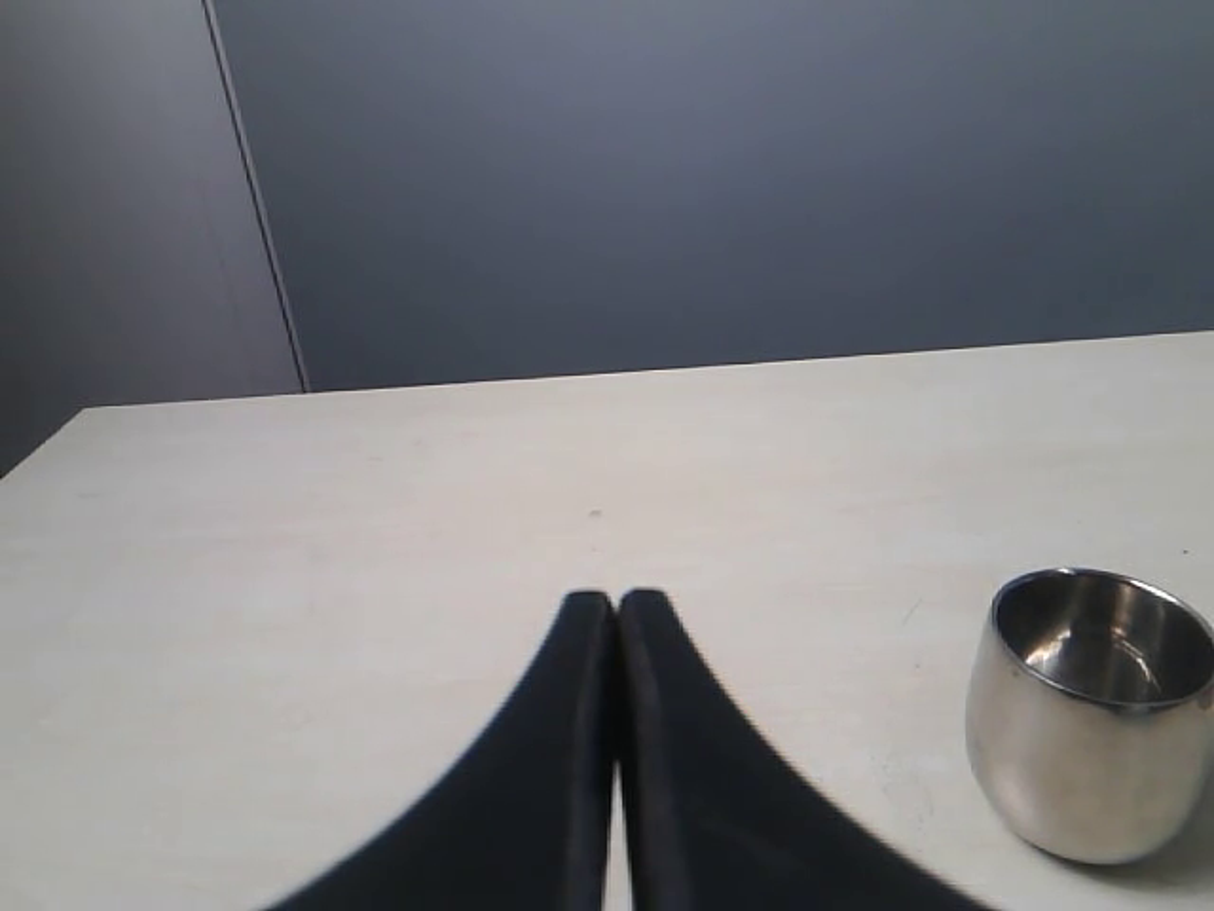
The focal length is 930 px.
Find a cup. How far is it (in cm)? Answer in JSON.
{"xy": [1097, 714], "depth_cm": 29.9}
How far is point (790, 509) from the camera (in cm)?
55.1
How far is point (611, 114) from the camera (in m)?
0.89
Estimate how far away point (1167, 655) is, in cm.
34.8
